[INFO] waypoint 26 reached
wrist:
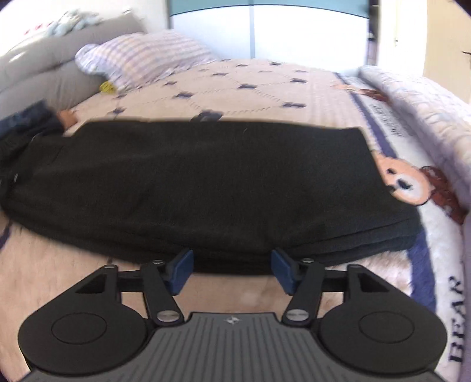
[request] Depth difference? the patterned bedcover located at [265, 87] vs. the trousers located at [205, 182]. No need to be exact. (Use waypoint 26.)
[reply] approx. 15 inches
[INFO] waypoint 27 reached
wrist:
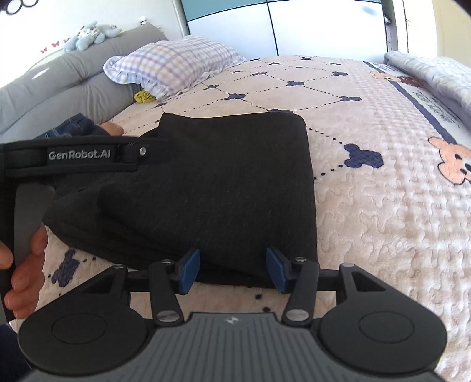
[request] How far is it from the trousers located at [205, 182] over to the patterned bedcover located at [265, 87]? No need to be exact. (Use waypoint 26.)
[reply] approx. 20 inches
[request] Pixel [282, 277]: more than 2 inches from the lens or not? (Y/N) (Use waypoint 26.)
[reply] Y
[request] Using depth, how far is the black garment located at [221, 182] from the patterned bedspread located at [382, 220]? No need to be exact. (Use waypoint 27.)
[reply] approx. 6 inches
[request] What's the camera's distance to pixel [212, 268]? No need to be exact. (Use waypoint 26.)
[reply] approx. 6 inches
